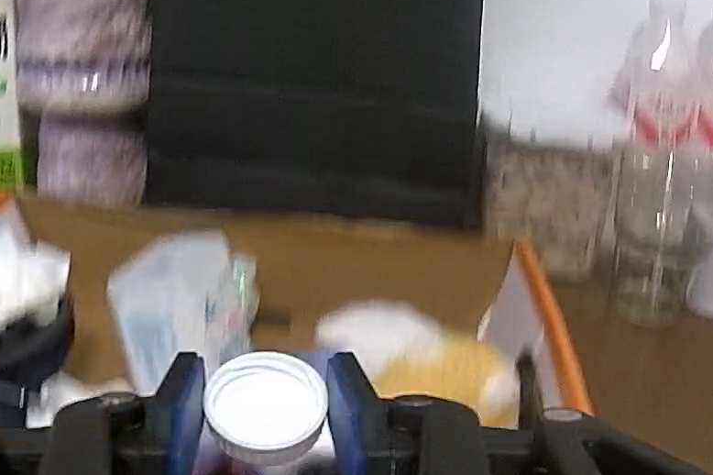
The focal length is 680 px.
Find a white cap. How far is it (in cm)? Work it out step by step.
Location: (266, 404)
Edges: (266, 352), (266, 467)
Apparent size = 467 − 352 = 115 px
True size ≈ 2.5 cm
Depth = focal length × true size / apparent size = 680 × 2.5 / 115 = 14.8 cm
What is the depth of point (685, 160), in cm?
45.6
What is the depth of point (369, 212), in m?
0.510
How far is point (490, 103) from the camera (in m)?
0.500
